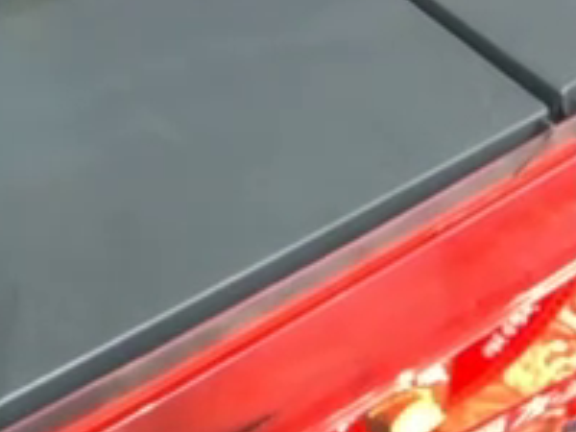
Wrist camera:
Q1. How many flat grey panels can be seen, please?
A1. Two flat grey panels can be seen.

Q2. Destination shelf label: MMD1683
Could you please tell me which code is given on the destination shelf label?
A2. The destination shelf label gives the code MMD1683.

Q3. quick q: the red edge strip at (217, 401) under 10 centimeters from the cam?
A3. No

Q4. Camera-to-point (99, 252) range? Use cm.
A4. About 22.8 centimeters

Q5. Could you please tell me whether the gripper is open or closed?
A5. I can't tell, because no gripper is visible in the photo.

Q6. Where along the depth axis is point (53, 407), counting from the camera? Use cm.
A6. About 20.1 centimeters

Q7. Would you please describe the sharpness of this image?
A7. Soft and somewhat blurry.

